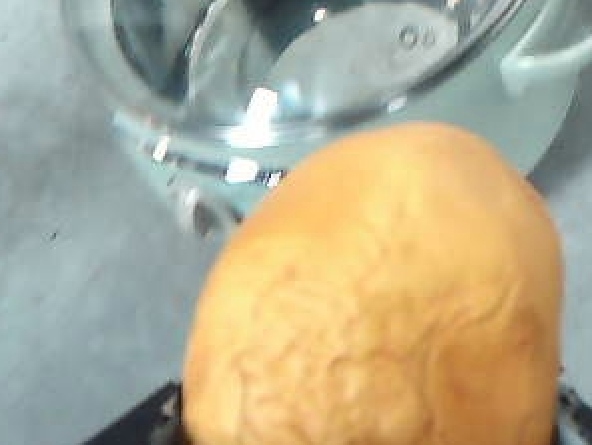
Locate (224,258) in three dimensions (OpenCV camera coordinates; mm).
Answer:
(-9, 5, 115)

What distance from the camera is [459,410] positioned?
0.10 metres

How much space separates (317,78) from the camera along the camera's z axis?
0.54m

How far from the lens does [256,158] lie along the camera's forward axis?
389mm

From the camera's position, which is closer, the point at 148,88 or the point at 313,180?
the point at 313,180

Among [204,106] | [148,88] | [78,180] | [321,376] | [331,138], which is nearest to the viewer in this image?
[321,376]

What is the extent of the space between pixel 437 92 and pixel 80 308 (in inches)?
10.47

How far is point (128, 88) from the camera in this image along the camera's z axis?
0.43 m

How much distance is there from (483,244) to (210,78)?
42.7 centimetres

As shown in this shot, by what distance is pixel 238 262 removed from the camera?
0.11 meters

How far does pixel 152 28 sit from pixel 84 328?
0.17m

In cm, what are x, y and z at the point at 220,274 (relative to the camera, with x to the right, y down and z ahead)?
(-0.9, 0.7, 11.4)

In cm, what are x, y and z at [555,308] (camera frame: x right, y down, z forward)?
(3.3, 1.1, 11.2)

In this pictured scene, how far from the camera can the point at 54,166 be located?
0.59 meters

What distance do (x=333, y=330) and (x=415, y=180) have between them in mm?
23

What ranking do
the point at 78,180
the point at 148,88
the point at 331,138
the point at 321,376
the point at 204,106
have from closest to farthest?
the point at 321,376 < the point at 331,138 < the point at 148,88 < the point at 204,106 < the point at 78,180

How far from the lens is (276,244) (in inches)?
4.29

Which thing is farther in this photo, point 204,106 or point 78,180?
point 78,180

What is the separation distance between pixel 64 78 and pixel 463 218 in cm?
55.3

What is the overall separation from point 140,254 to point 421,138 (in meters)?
0.43

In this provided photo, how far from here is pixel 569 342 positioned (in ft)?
1.41

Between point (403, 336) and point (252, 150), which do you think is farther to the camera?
point (252, 150)

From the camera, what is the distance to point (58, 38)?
0.64 metres
